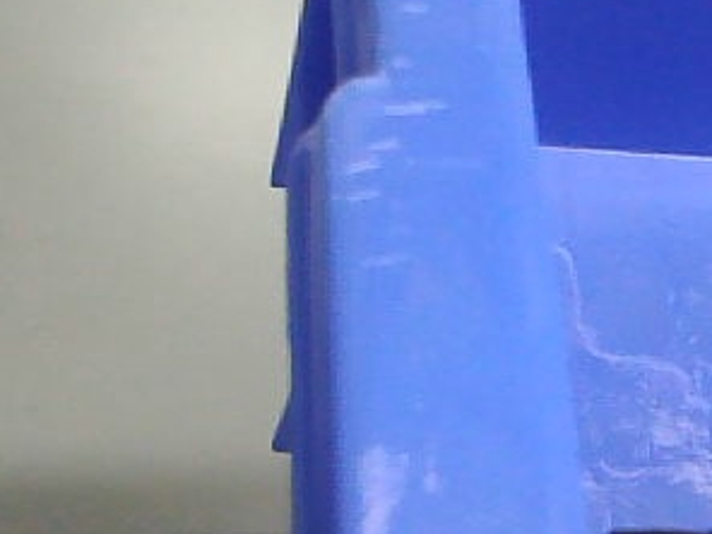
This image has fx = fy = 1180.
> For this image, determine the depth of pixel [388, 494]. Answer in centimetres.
9.9
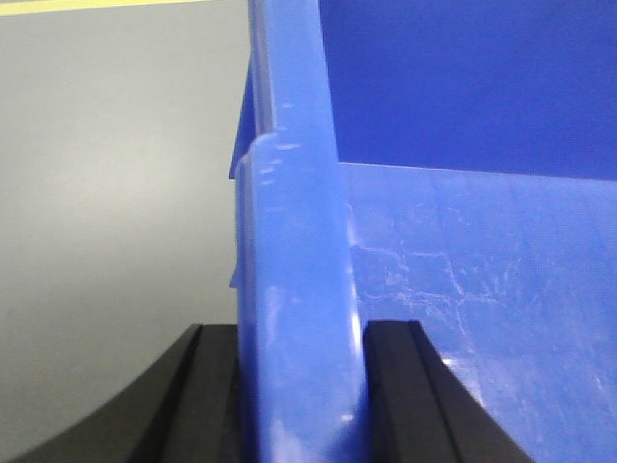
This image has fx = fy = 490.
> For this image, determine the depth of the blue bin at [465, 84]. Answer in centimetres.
25.2
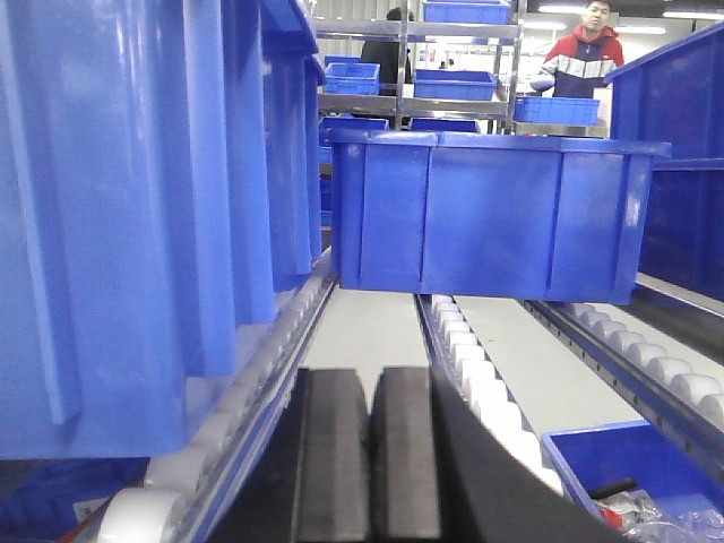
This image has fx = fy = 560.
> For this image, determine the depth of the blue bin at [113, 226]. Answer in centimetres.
19.2
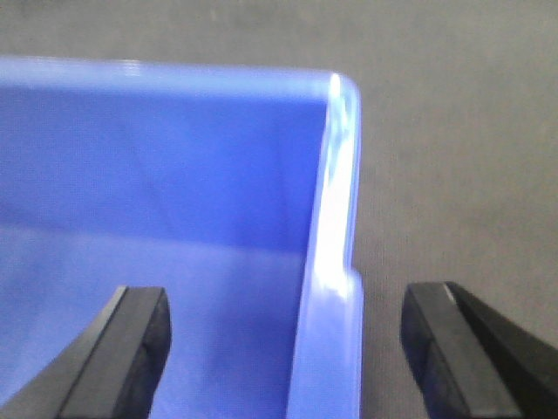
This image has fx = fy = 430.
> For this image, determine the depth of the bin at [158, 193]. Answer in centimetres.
33.9
